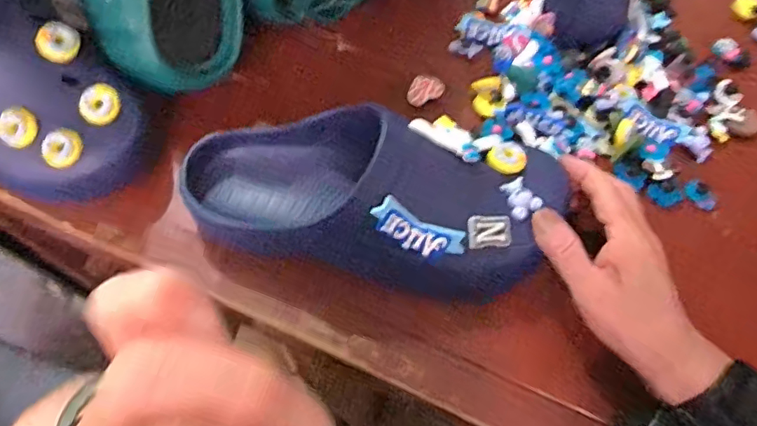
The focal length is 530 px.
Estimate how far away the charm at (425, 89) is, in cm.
44.0
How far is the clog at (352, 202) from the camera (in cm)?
35.0
